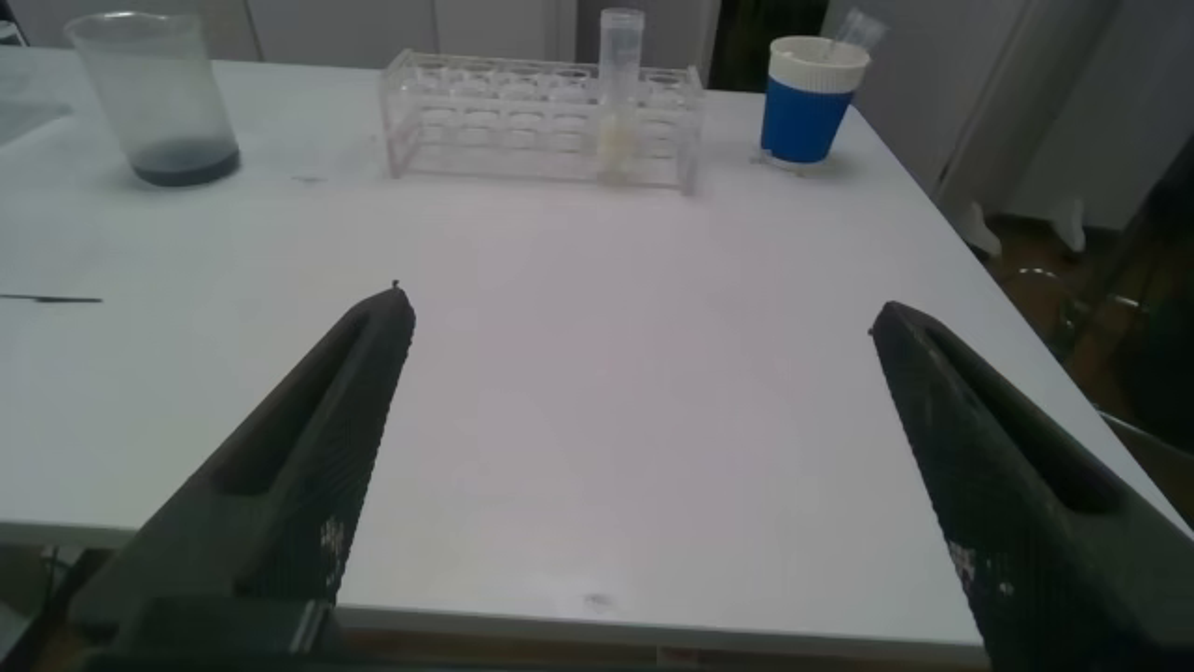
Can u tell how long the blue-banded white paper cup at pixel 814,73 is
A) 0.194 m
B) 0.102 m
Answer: B
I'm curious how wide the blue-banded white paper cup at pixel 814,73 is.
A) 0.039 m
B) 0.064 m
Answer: B
